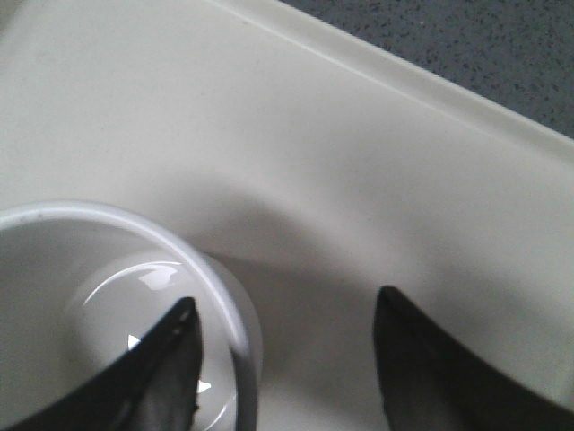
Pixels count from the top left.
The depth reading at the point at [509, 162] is 19.0 cm.
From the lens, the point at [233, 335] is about 10.7 cm away.
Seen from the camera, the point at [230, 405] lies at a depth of 17.7 cm.
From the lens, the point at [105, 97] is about 20.1 cm away.
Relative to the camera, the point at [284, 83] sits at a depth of 20.0 cm.
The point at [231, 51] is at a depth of 20.3 cm.
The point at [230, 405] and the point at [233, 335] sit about 8.6 cm from each other.
